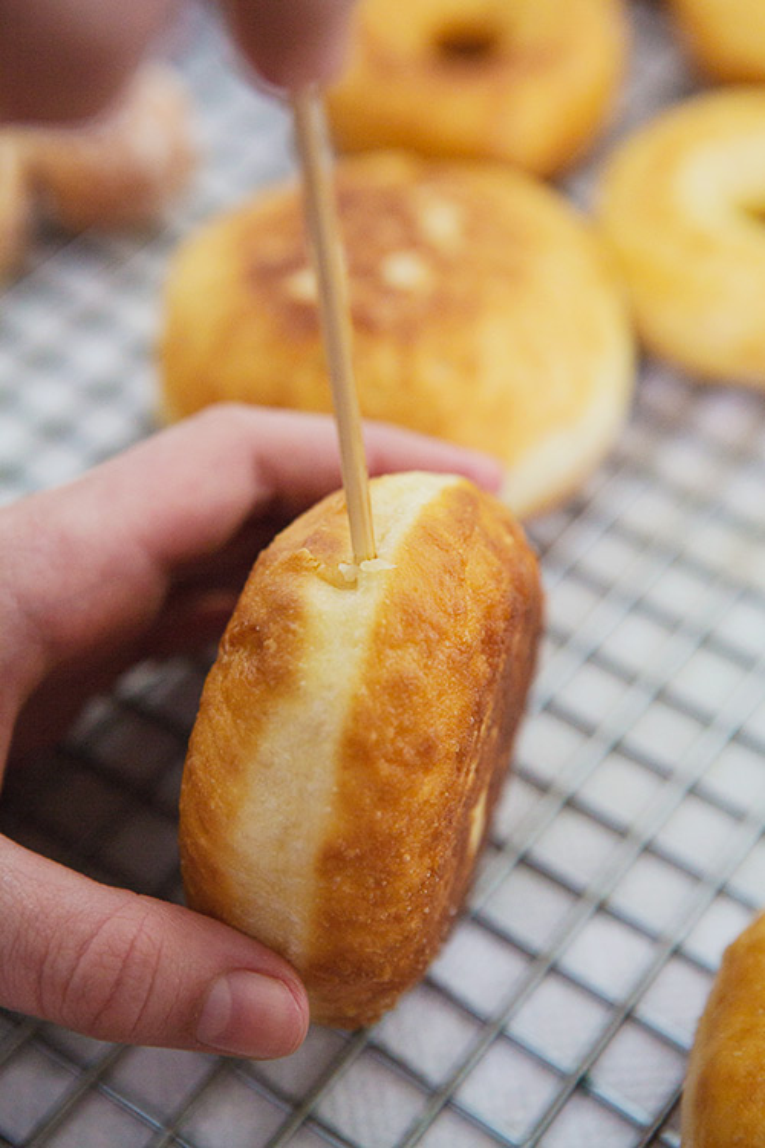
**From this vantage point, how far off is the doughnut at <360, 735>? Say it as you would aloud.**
twenty-three centimetres

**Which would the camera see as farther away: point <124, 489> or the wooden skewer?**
point <124, 489>

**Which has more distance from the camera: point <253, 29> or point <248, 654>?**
point <253, 29>

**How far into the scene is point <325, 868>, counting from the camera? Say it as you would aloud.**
twenty-four centimetres

